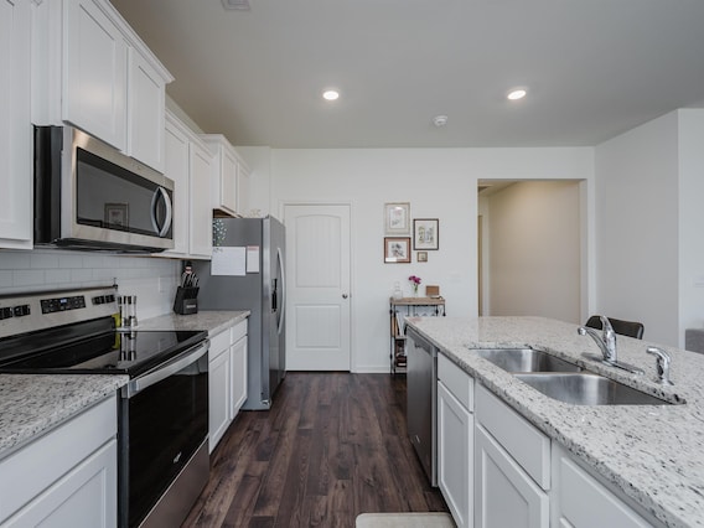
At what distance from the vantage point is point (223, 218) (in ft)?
9.65

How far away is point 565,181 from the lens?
4459 millimetres

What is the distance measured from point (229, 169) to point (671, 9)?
328 centimetres

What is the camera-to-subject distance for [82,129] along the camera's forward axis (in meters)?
1.27

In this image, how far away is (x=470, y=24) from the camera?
2010 millimetres

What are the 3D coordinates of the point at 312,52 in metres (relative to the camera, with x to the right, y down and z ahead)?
(-0.27, -1.44, 2.25)

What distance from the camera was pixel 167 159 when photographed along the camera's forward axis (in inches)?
83.3

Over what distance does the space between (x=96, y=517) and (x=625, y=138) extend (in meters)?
5.16

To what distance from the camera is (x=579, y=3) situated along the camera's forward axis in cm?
186

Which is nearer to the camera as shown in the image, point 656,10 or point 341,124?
point 656,10

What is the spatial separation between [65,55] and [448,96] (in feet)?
8.50

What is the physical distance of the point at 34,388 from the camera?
3.34 feet

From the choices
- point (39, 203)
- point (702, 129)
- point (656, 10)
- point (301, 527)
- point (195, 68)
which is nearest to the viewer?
point (39, 203)

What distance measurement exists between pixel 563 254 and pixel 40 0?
533 centimetres

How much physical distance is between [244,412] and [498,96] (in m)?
3.51

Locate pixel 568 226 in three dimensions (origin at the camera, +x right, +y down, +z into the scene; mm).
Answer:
(2924, -511, 4503)

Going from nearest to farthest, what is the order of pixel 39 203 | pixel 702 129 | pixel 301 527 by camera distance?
pixel 39 203 → pixel 301 527 → pixel 702 129

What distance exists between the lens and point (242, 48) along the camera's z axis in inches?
86.9

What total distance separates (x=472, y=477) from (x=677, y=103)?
3844 millimetres

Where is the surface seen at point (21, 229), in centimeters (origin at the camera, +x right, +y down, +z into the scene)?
(-108, -11, 107)

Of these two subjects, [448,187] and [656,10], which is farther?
[448,187]

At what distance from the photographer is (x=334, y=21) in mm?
1972

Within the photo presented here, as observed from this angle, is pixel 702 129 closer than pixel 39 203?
No
